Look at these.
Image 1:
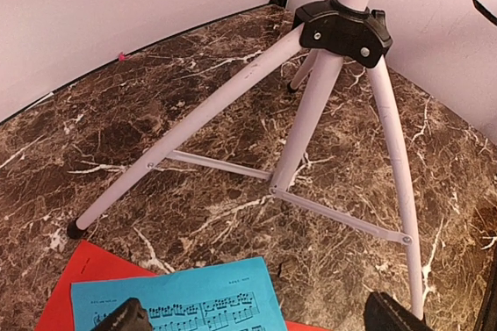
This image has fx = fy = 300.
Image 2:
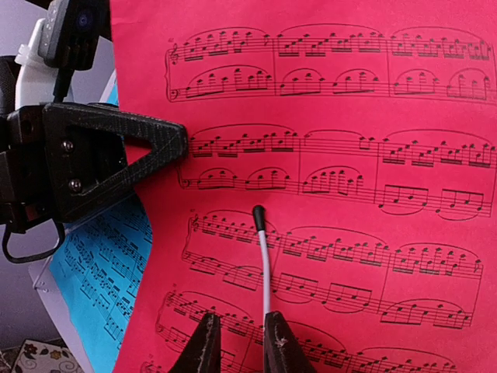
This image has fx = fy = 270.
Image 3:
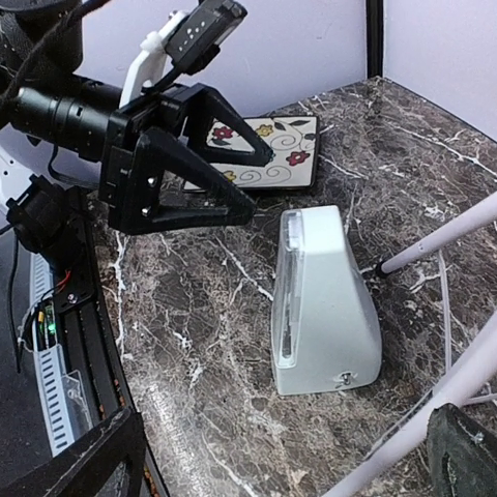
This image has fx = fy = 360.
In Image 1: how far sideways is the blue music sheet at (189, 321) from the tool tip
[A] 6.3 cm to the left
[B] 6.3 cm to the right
[A] 6.3 cm to the left
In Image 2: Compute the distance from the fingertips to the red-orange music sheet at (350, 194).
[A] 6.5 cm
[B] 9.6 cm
[A] 6.5 cm
